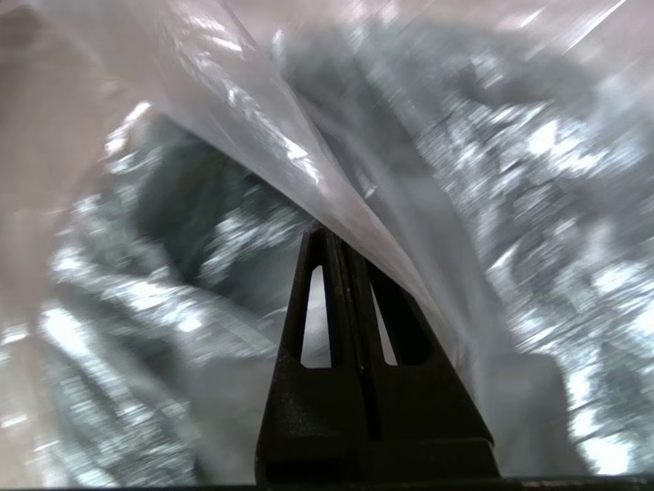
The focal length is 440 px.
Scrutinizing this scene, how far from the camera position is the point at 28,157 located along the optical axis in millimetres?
517

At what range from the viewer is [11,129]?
516mm

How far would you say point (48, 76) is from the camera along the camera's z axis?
520 millimetres

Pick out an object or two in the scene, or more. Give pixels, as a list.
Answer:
- bag [253,116]

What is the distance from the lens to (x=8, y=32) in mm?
510

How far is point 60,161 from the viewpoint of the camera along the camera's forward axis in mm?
520

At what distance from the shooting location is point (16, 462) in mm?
454

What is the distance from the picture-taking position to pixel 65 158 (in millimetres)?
520

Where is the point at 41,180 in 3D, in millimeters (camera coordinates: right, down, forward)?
(-345, -79, 518)

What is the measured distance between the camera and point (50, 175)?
52.0 cm

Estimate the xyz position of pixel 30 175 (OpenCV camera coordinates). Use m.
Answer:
(-0.358, -0.084, 0.517)
